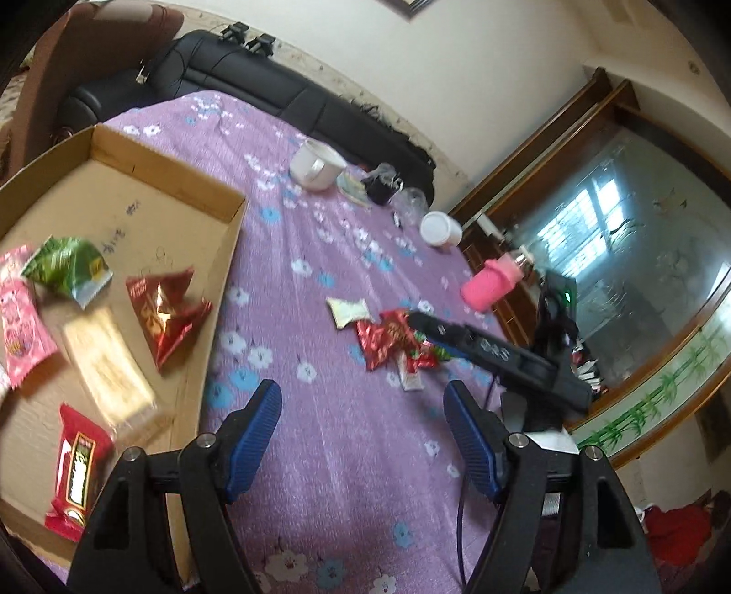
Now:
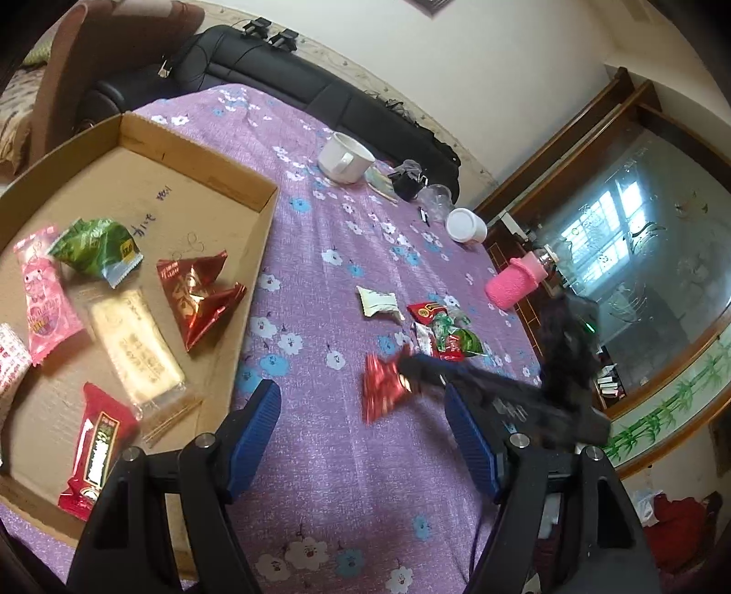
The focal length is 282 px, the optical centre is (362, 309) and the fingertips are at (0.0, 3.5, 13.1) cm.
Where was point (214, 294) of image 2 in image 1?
[180, 312]
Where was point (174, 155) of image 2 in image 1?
[144, 167]
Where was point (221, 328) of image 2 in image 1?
[189, 346]
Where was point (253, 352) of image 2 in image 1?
[223, 368]
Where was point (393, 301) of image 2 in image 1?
[365, 309]
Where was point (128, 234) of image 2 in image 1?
[97, 252]
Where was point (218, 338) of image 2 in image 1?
[186, 355]
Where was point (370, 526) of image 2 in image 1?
[349, 536]
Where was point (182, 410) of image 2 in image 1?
[155, 428]
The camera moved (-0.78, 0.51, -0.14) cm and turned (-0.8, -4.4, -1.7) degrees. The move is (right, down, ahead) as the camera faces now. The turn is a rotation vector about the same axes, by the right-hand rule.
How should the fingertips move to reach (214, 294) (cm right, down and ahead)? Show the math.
Match in image 1: (180, 312)
Lens distortion: too large to triangulate
Depth ≈ 14.6 cm
Right of the camera ≈ -8.5 cm
Down from the camera ≈ -0.8 cm
Offset = (right, down, depth) - fingertips = (-8.5, -0.8, 14.6) - (0.0, 3.5, 13.1) = (-8.5, -4.3, 1.5) cm
Is that point where the fingertips would close? no
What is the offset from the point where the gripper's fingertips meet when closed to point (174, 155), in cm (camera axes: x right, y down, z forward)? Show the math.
Match in image 1: (144, 167)
Lens distortion: too large to triangulate
Depth ≈ 19.6 cm
Right of the camera ≈ -18.1 cm
Down from the camera ≈ -14.8 cm
Offset = (right, down, depth) - fingertips = (-18.1, -14.8, 19.6) - (0.0, 3.5, 13.1) = (-18.1, -18.3, 6.5) cm
Is that point where the fingertips would close? no
